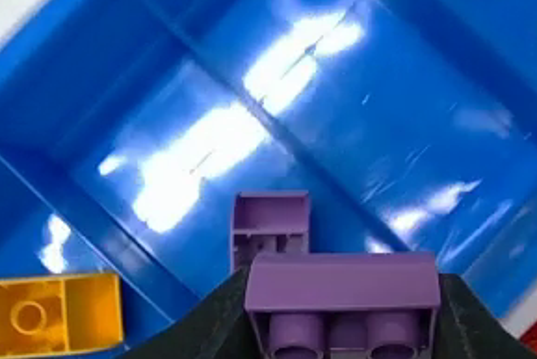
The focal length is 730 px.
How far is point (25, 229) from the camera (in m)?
0.333
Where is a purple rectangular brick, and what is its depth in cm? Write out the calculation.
Position in the image: (268, 222)
Opposite edges: (231, 230), (307, 230)
Apparent size = 307 - 231 = 76 px
Actual size ≈ 3.1 cm
Distance from the camera = focal length * actual size / apparent size = 730 * 3.1 / 76 = 29.8 cm
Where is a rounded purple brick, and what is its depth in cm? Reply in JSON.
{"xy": [298, 333], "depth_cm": 11.9}
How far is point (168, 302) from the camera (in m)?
0.308
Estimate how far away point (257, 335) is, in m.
0.126
